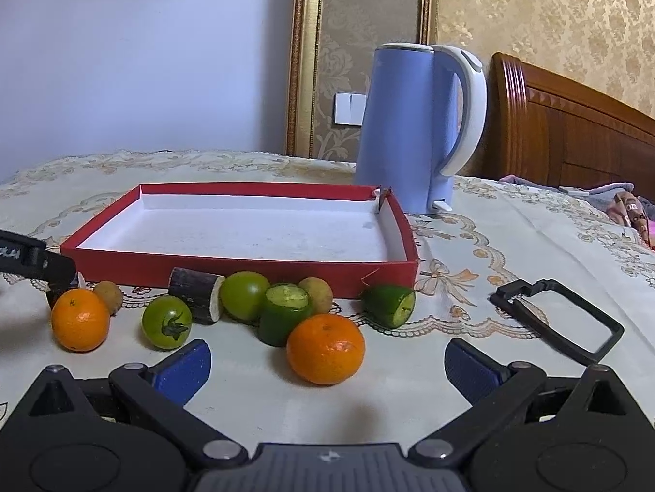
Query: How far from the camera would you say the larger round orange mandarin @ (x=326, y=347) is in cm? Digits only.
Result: 19.4
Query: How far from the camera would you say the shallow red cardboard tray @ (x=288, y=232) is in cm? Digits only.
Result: 39.1
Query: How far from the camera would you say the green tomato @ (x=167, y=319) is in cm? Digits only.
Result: 20.7
